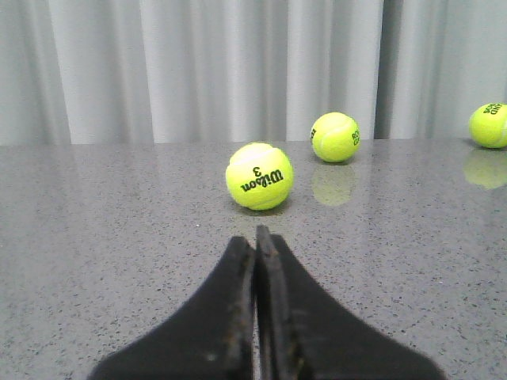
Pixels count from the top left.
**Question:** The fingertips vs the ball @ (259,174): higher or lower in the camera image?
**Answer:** lower

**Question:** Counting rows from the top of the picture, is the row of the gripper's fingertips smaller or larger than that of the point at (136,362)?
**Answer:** smaller

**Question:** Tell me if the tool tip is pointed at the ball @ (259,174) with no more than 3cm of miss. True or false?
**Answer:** false

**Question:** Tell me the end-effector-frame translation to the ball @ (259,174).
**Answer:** 0.9cm to the right; 5.4cm down; 23.7cm forward

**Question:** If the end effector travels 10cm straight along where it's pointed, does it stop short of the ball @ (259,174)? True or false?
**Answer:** true

